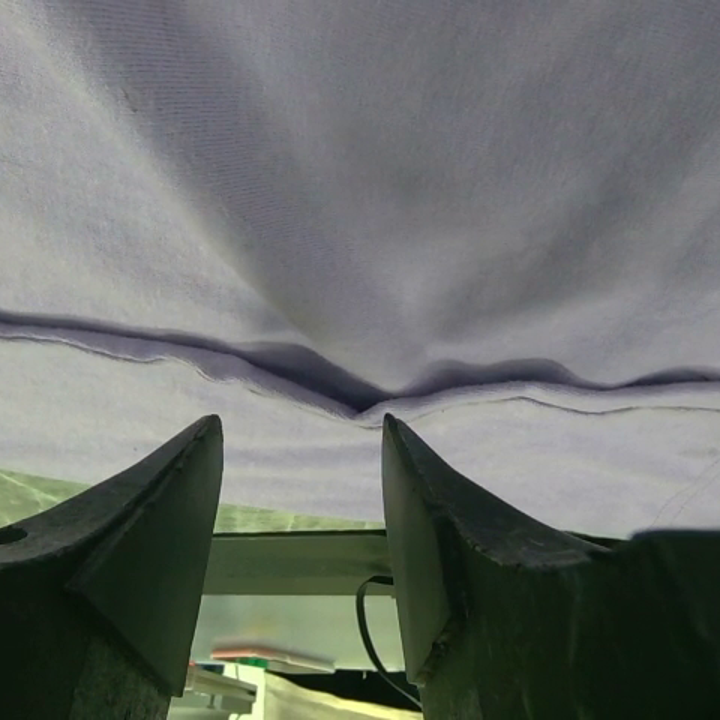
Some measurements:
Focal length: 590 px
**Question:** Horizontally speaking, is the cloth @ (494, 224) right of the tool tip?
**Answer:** Yes

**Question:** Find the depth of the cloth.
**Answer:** 12.4 centimetres

